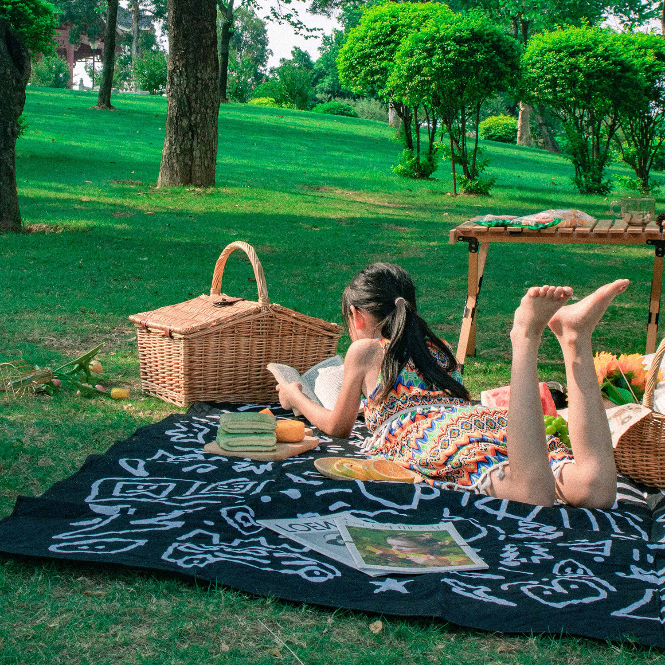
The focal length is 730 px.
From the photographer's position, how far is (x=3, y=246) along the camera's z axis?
847 cm

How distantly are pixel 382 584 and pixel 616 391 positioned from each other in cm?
214

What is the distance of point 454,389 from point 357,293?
2.23 ft

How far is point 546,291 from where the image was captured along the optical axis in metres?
2.83

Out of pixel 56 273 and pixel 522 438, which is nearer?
pixel 522 438

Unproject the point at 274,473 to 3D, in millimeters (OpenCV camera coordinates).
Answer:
(-268, 653, 3400)

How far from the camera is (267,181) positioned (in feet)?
47.4

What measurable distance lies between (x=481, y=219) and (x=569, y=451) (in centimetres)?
259

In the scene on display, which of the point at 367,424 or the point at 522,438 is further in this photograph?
the point at 367,424

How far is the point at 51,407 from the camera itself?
4281 millimetres

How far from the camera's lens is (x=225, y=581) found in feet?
7.69

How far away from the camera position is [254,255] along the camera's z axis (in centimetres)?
446

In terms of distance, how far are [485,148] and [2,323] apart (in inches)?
808

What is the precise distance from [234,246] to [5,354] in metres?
1.87

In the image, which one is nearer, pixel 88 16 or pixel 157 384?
pixel 157 384

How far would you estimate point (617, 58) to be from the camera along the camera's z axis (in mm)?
14203

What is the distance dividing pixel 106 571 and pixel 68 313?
4.34 m

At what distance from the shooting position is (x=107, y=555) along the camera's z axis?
2.42m

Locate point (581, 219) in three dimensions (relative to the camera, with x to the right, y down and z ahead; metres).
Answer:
(1.80, -0.82, 5.30)

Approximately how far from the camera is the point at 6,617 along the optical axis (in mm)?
2160

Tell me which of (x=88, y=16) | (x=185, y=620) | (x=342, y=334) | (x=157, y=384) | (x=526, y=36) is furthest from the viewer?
(x=88, y=16)

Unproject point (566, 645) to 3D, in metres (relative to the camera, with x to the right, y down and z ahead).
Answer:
(0.69, 0.92, 2.16)

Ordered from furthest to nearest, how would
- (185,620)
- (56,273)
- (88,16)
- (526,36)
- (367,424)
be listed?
(88,16) > (526,36) > (56,273) > (367,424) > (185,620)
